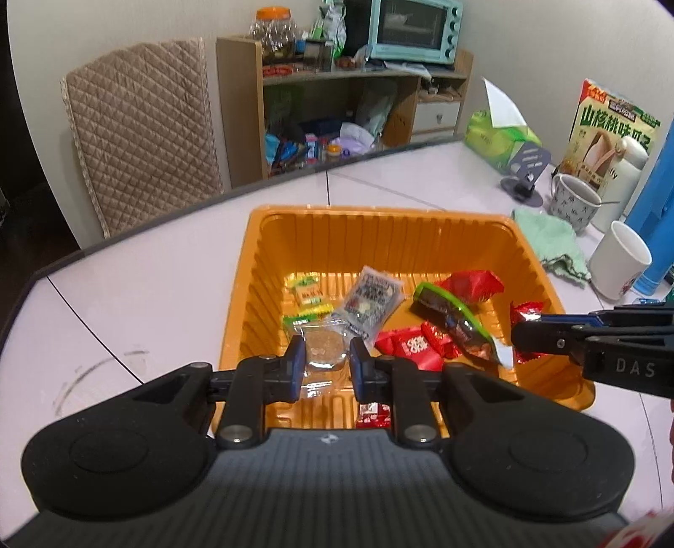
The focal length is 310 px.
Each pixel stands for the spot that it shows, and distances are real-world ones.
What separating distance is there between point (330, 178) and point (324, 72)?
1.787ft

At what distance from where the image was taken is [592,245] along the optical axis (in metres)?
0.396

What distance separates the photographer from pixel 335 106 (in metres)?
1.252

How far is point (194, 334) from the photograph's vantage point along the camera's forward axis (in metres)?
0.265

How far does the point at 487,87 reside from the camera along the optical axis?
0.482 m

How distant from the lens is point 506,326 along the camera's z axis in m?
0.275

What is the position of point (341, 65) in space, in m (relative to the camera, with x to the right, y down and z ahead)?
(0.038, -0.645, 0.858)

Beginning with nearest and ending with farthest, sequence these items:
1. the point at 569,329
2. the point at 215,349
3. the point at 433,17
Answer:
1. the point at 569,329
2. the point at 215,349
3. the point at 433,17

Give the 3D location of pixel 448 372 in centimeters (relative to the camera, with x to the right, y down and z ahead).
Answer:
(3.7, 3.3, 8.9)

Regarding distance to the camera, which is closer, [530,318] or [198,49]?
[530,318]

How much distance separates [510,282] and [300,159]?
83.5 centimetres

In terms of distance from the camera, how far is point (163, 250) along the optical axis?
13.17 inches

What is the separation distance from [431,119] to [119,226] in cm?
120.5

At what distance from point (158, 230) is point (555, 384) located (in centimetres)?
45.9

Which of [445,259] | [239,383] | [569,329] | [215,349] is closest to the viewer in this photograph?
[239,383]

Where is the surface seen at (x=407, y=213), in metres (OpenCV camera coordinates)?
(0.075, -0.051, 0.292)

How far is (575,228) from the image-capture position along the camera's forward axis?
15.49 inches

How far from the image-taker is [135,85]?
641mm

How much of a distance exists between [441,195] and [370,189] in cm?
10.9

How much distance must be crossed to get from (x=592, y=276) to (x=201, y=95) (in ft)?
3.275

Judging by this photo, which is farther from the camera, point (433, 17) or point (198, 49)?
point (433, 17)

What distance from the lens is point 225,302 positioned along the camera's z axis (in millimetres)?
293

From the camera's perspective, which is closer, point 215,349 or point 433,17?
point 215,349
